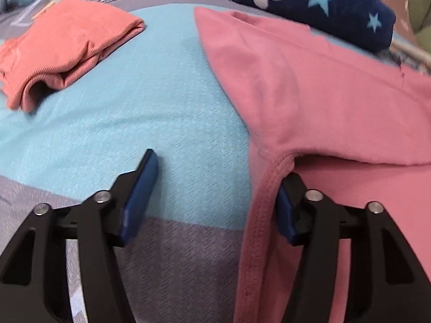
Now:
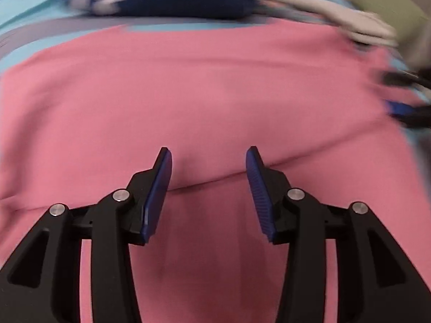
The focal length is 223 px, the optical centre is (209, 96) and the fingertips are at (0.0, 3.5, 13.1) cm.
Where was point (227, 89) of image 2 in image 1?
[400, 111]
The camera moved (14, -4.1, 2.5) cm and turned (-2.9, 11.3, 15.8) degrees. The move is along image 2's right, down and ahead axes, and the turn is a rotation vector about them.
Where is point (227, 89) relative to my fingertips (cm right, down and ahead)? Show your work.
Same point in image 1: (400, 111)
Lens distortion: too large to triangulate
Estimated depth ≈ 19.6 cm
Right of the camera = (x − centre x) × depth ÷ focal length = (227 − 209) × 19.6 ÷ 223 = 1.6 cm
Down from the camera = (y − centre y) × depth ÷ focal length = (89 − 96) × 19.6 ÷ 223 = -0.6 cm
From the fingertips = (right, down, depth) − fingertips = (1.6, -0.6, 19.6) − (0.0, 3.5, 13.1) = (1.6, -4.1, 6.5) cm
Between the fingers? no
